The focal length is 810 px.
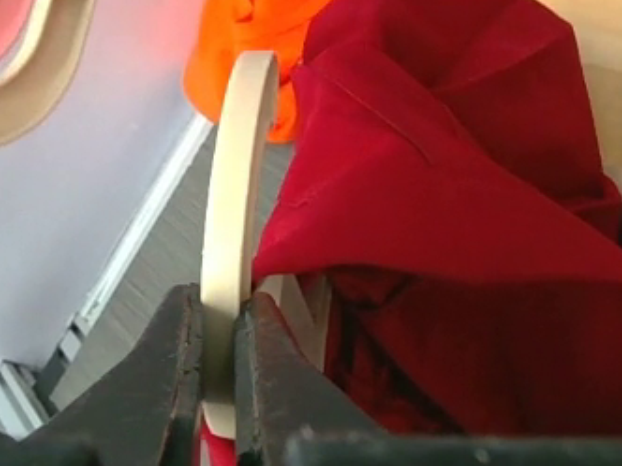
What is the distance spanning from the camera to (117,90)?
0.754 m

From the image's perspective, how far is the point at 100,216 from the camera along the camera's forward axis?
810 mm

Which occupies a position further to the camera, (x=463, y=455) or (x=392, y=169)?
(x=392, y=169)

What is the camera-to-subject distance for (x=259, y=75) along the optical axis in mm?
144

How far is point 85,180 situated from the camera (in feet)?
2.549

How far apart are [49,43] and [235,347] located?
0.133 metres

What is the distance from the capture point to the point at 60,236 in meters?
0.791

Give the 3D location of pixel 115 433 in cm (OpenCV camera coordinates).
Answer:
(-2.0, 2.0, 8.0)

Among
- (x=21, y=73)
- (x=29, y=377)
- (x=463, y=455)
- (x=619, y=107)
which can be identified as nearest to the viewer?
(x=463, y=455)

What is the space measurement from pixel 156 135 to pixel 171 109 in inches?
1.20

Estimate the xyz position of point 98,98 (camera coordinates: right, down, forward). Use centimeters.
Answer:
(-20.1, -12.7, 74.6)

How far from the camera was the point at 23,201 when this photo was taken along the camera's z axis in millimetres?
745

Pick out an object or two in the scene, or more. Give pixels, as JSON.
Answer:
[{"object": "cream hanger", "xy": [238, 173]}]

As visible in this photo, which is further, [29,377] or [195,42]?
[29,377]

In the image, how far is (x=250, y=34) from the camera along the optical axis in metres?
0.612

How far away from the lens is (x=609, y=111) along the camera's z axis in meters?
0.497

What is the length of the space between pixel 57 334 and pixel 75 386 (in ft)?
0.323
